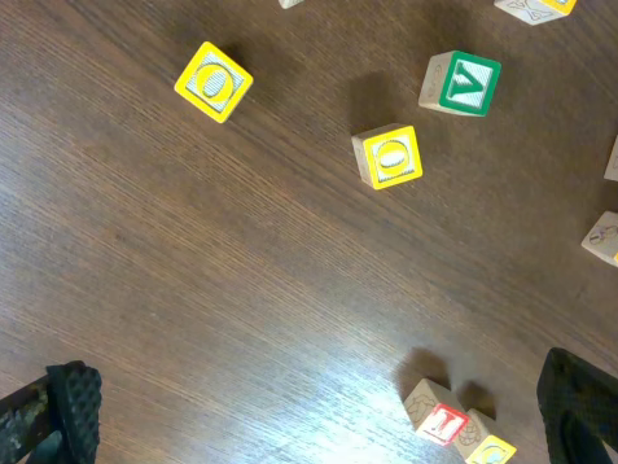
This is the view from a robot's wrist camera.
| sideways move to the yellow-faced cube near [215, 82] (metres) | 0.047 left |
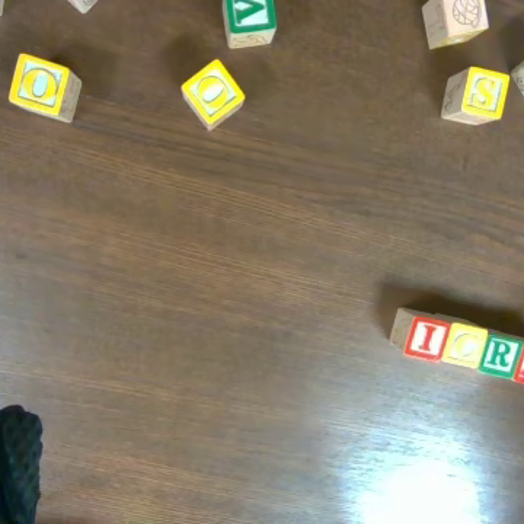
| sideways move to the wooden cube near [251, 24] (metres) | 0.014 left |
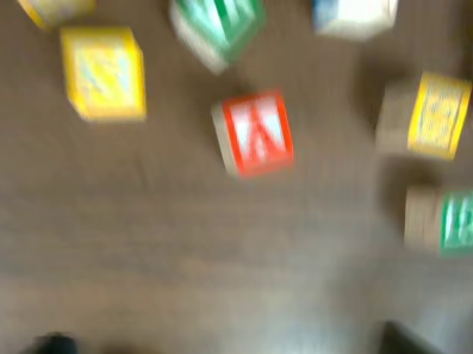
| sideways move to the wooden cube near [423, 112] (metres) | 0.107 right |
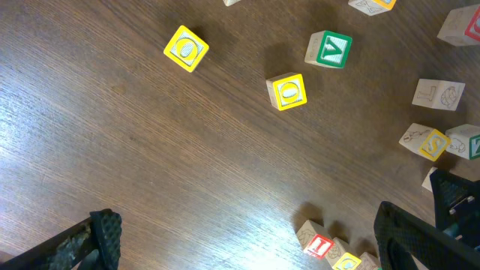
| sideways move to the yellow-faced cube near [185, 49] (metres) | 0.049 left |
